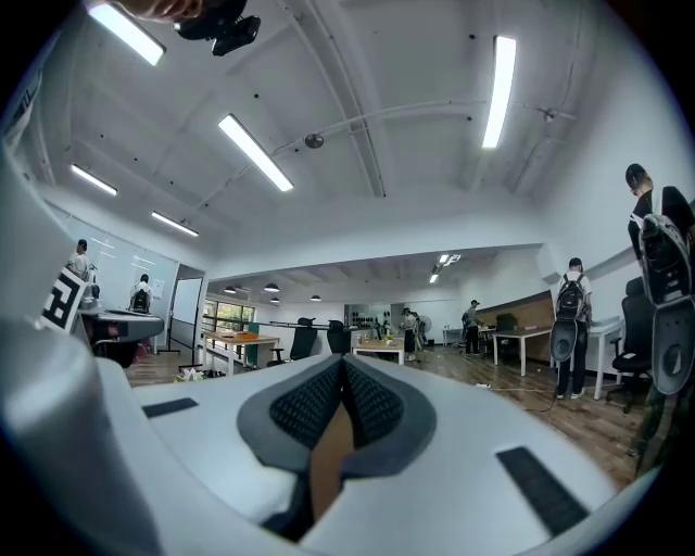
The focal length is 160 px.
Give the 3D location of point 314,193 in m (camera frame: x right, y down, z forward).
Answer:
(-0.636, -1.674, 3.154)

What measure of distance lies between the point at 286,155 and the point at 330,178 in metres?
0.881

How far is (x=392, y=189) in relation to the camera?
9.027 ft

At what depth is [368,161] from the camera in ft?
7.329

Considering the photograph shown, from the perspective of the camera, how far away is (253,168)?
245.7 cm

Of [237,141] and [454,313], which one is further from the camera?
[454,313]

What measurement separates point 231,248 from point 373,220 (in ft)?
13.476

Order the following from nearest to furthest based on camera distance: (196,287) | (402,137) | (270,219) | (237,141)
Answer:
(237,141) < (402,137) < (196,287) < (270,219)

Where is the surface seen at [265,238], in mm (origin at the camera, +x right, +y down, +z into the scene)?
(-1956, -895, 3745)

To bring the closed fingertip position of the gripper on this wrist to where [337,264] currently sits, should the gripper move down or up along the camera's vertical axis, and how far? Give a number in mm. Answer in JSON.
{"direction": "up", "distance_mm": 239}

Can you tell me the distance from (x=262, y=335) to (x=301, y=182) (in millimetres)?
3031

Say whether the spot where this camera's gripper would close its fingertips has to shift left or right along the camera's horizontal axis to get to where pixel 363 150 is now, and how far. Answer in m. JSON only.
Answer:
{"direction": "right", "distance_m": 0.272}

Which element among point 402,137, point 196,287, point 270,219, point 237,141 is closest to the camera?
point 237,141

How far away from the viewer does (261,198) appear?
322.8 cm

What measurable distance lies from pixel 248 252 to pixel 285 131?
3009 millimetres

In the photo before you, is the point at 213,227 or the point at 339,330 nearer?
the point at 339,330

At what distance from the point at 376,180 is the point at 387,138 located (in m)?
0.785

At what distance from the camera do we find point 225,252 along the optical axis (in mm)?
4343

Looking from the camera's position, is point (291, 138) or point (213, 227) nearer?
point (291, 138)

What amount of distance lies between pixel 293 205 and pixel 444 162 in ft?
10.347

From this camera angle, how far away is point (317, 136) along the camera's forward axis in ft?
4.466

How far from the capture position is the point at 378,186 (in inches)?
106.10

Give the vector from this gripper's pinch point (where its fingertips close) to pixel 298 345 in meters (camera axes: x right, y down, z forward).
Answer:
(-0.738, 1.075, 2.314)

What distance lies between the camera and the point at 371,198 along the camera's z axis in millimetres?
2969

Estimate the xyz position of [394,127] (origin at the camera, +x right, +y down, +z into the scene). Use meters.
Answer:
(0.672, -1.996, 1.724)

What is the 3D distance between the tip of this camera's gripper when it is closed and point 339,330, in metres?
2.224

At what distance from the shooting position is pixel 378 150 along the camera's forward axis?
78.85 inches
